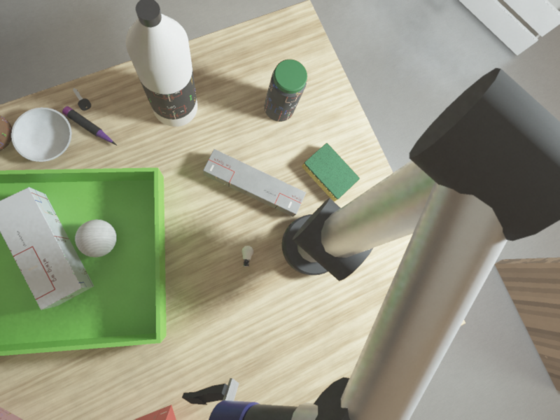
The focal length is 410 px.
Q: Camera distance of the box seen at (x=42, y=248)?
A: ~68 cm
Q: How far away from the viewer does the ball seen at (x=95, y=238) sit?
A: ~70 cm
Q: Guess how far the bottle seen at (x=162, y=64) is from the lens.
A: ~58 cm
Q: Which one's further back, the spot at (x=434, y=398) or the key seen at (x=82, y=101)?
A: the spot at (x=434, y=398)
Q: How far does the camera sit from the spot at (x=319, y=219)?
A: ~61 cm
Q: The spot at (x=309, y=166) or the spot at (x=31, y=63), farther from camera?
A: the spot at (x=31, y=63)
